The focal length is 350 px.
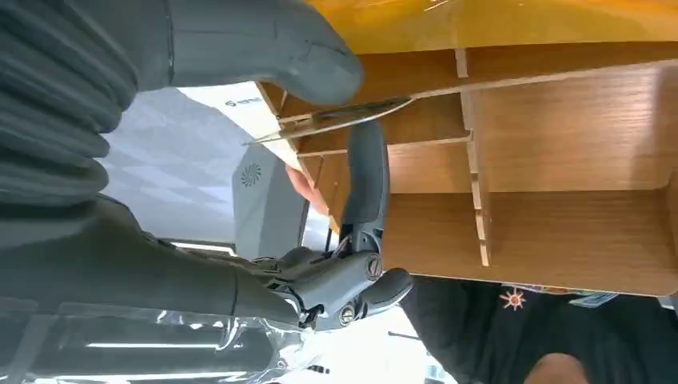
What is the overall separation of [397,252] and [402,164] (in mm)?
64

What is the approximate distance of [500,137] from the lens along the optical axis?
20.6 cm

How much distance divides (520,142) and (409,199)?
8.9cm

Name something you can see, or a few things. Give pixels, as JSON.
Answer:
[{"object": "thin card", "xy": [339, 119]}]

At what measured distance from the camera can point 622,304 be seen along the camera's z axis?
22.78 inches

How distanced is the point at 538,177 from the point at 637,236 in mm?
61

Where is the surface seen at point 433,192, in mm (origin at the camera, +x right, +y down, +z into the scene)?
(71, -2, 262)

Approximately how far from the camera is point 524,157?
8.44 inches

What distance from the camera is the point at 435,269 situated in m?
0.23

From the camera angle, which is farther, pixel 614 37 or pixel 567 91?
pixel 567 91

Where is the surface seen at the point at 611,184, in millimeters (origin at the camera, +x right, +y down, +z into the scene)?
(169, -6, 213)

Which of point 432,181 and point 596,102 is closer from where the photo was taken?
point 596,102

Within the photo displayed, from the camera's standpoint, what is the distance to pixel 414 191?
0.27 meters

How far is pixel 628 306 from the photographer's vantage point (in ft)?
1.89

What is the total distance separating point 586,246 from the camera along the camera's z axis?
0.20 metres

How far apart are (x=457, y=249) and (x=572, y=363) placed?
0.48 metres

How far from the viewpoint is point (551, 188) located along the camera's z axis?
0.23 metres

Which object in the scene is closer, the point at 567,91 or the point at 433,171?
the point at 567,91
